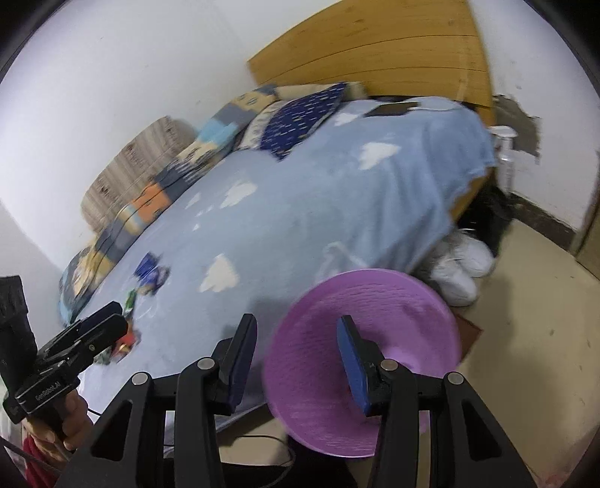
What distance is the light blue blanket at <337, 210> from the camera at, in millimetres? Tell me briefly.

About 363 mm from the camera.

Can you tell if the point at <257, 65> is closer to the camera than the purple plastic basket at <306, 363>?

Nope.

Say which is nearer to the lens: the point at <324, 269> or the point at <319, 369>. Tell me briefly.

The point at <319, 369>.

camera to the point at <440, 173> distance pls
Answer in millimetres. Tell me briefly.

327 mm.

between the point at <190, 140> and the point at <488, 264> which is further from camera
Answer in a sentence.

The point at <190, 140> is the farther one.

